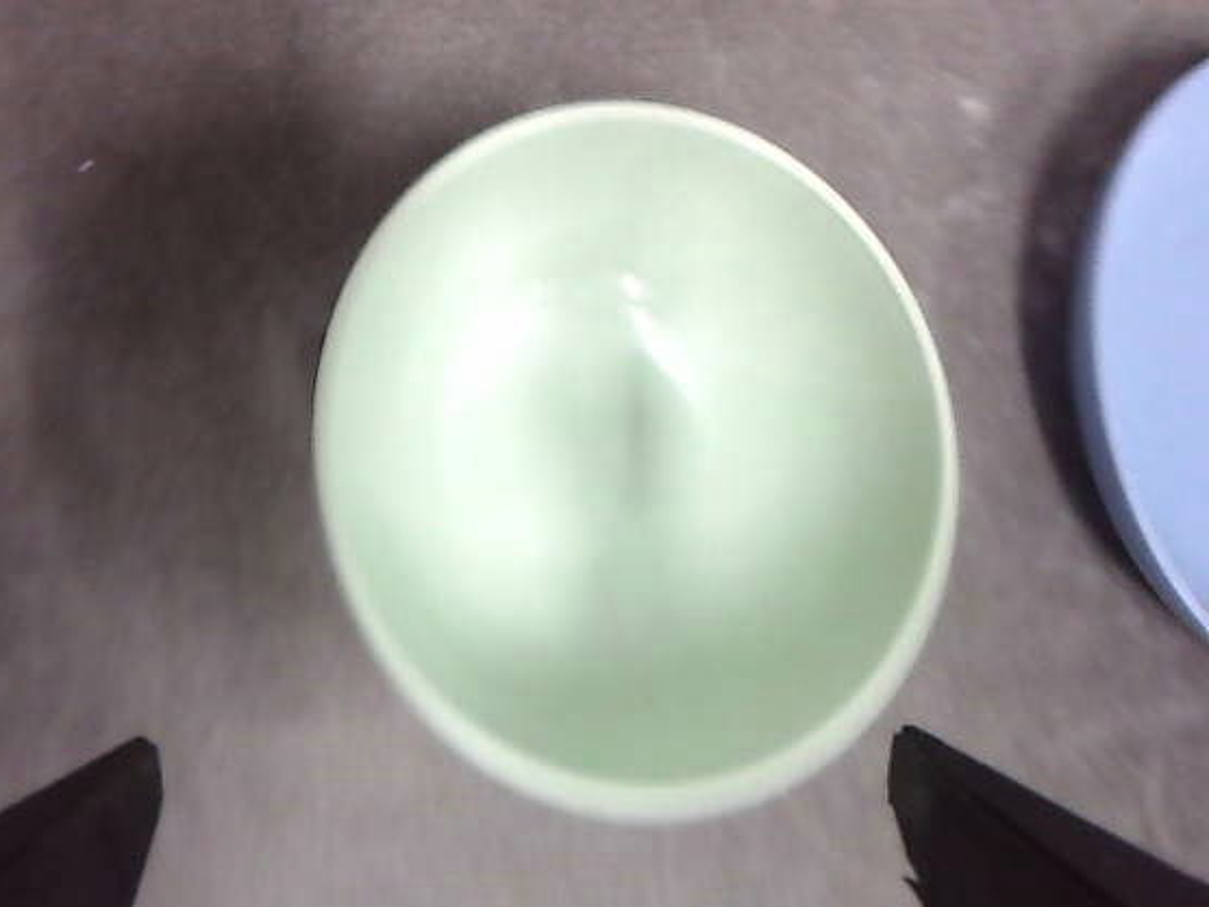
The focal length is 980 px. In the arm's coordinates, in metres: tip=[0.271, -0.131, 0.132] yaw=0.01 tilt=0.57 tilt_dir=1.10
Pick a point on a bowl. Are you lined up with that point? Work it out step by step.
Bowl: at (633, 457)
Going straight down, the gripper lands at: (445, 731)
Offset right in the image ≈ 0.059 m
Offset up in the image ≈ 0.063 m
Image right, in the arm's axes = (cos(yaw), sin(yaw)) = (cos(0.01), sin(0.01)) = (1.000, 0.010)
Image up, in the arm's axes = (-sin(yaw), cos(yaw)) = (-0.010, 1.000)
Move = offset right × image right + offset up × image up = 0.059 × (1.000, 0.010) + 0.063 × (-0.010, 1.000) = (0.058, 0.064) m
New position = tip + move = (0.271, -0.131) + (0.058, 0.064) = (0.329, -0.067) m
Length of the move = √(0.058² + 0.064²) = 0.086 m
Lined up (within 0.02 m)? 0.086 ≥ 0.02, so no
